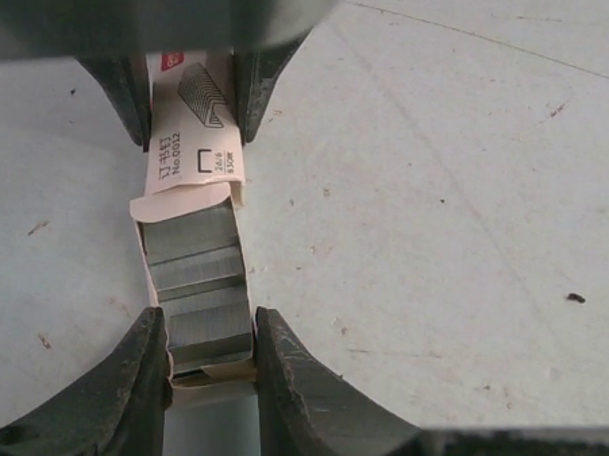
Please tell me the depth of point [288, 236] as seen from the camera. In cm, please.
About 17.1 cm
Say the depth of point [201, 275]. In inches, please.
About 6.1 in
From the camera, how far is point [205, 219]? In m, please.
About 0.159 m
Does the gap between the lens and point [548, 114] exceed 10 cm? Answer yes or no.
Yes
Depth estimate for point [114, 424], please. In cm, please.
About 7.4 cm
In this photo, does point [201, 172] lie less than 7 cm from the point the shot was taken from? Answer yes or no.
No
